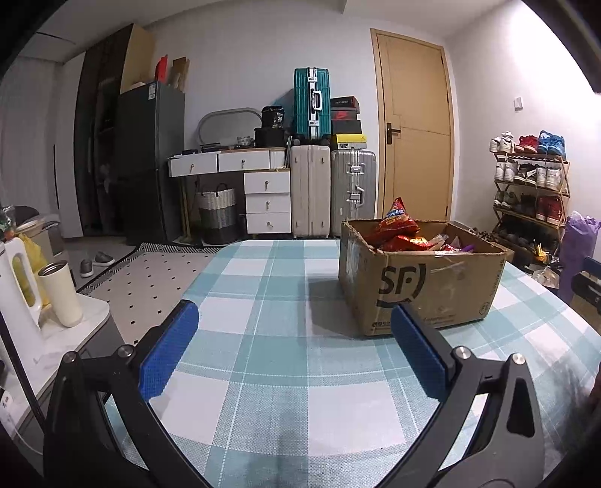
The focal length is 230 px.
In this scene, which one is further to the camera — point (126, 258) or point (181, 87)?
point (181, 87)

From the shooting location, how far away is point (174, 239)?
1.891m

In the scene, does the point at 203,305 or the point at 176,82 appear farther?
the point at 176,82

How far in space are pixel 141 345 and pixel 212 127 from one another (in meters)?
2.252

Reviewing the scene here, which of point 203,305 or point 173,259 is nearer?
point 203,305

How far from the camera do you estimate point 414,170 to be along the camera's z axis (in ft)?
7.059

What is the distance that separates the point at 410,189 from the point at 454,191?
25.06 inches

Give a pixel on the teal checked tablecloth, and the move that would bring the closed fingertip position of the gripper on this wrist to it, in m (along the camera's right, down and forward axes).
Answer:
(271,285), offset (-0.039, 0.047, 0.243)

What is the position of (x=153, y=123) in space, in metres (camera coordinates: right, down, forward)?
(-1.156, -0.913, 1.472)

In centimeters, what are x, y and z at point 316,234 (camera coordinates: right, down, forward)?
(17.3, -0.7, 181.7)

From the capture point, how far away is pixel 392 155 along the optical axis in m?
2.105

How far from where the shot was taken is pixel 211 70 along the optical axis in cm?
179.3

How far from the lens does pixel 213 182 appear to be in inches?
82.72

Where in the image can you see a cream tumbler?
[62, 293]

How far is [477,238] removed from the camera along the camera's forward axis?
0.262 meters

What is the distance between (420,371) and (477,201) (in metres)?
2.616

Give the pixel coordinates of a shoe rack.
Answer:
[530,195]

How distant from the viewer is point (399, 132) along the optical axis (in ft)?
6.654

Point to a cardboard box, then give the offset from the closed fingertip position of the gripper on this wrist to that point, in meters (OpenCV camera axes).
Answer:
(431, 285), offset (0.148, 0.019, 0.084)

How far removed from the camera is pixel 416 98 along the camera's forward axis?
190.7 centimetres

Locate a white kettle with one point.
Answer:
(14, 285)

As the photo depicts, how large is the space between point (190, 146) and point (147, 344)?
237.6 cm
